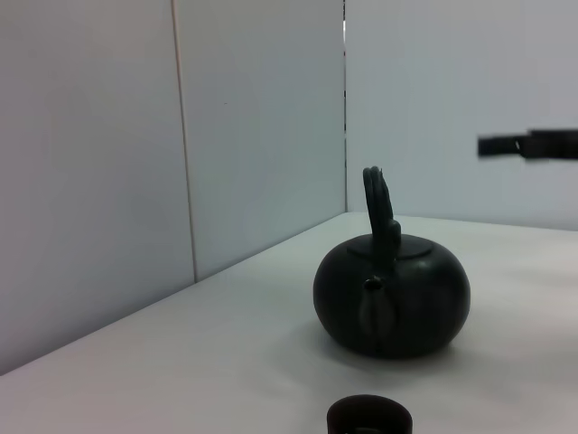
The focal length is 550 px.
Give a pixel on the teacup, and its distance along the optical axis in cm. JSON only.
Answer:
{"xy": [368, 418], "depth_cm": 35.6}

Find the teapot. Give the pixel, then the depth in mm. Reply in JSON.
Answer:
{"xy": [391, 303], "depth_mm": 432}

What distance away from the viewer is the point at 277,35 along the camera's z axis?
76.1 cm

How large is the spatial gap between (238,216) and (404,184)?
34.3cm

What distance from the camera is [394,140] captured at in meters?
0.93

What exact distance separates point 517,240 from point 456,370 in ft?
1.30

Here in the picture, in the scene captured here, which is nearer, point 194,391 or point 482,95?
point 194,391

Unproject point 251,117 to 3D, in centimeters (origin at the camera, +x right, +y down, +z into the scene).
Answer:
(-4.1, -13.4, 72.7)

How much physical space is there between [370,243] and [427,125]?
1.579 ft

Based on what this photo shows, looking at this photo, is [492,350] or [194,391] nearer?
[194,391]

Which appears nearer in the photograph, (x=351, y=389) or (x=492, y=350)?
(x=351, y=389)

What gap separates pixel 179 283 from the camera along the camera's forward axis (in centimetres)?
64.6

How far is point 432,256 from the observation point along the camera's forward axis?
0.46 m

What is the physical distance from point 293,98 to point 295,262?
0.25 meters

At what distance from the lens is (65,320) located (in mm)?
523

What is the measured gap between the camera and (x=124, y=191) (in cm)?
56.3

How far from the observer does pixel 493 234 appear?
0.81 m

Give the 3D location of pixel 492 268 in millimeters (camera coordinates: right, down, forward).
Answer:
(254, 59, 671)

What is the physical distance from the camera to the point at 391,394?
411mm
